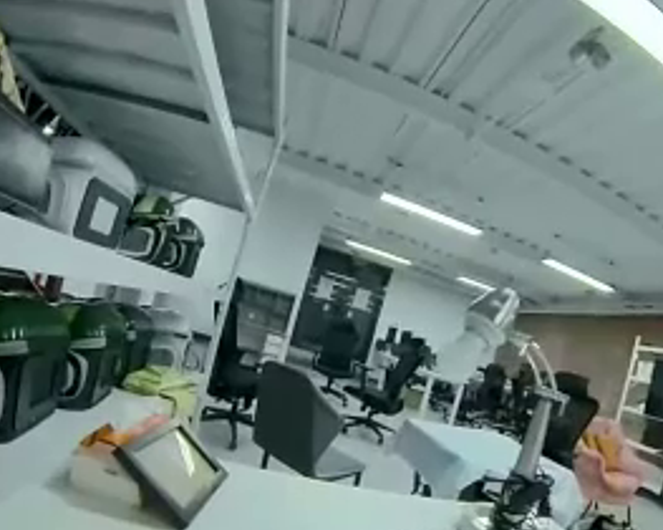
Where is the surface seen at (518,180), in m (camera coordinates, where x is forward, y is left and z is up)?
(3.457, -1.779, 0.885)

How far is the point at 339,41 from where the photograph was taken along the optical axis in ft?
8.576

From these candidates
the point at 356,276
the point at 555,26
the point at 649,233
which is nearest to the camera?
the point at 555,26

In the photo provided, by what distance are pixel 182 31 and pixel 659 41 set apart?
174.6 cm

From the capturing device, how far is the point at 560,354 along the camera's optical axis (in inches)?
188.55

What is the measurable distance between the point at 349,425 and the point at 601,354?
3587mm

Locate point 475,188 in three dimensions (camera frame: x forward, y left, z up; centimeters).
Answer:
(397.8, -152.9, 88.0)

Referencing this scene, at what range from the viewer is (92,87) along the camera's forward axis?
96.1 cm

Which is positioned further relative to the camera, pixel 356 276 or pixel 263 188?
pixel 356 276

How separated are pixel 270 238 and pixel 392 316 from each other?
197.1 centimetres

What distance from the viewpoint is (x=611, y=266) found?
4.140 m

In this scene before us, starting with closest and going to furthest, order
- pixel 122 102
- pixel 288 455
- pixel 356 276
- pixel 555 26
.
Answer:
pixel 122 102 < pixel 288 455 < pixel 555 26 < pixel 356 276

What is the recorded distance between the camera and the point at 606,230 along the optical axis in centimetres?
355.1

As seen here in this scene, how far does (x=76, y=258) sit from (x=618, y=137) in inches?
123.13

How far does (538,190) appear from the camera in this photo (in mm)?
3459

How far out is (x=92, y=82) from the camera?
93.8cm

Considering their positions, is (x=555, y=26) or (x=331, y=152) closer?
(x=555, y=26)

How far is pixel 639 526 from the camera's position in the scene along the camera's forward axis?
6.949ft

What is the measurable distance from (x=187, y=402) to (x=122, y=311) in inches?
15.39

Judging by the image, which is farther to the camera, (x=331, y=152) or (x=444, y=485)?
(x=331, y=152)

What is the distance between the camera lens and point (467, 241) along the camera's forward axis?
4.604m

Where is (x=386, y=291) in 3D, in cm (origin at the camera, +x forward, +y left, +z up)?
(485.6, -70.5, -33.2)

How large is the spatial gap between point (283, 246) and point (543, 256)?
343.7 cm
